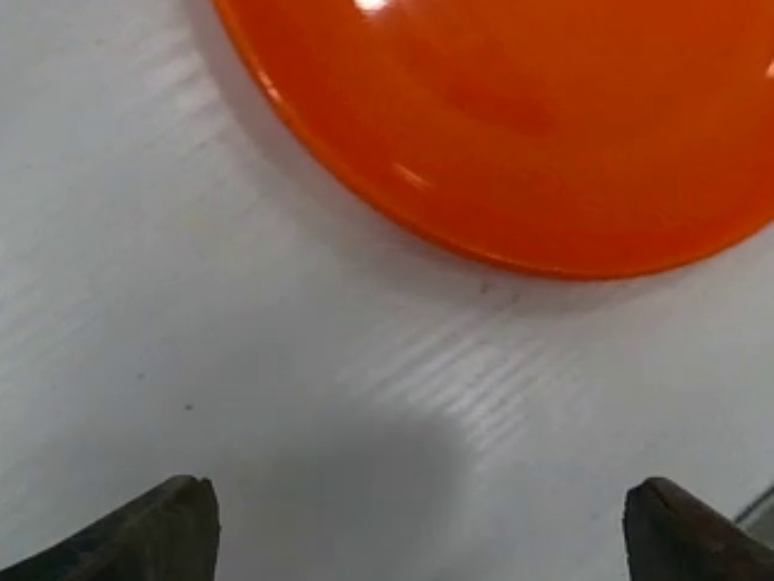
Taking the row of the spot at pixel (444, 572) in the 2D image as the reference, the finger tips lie above it.
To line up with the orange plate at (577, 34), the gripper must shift right.
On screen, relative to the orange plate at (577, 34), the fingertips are lower.
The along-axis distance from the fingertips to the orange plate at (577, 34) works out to 98 millimeters.
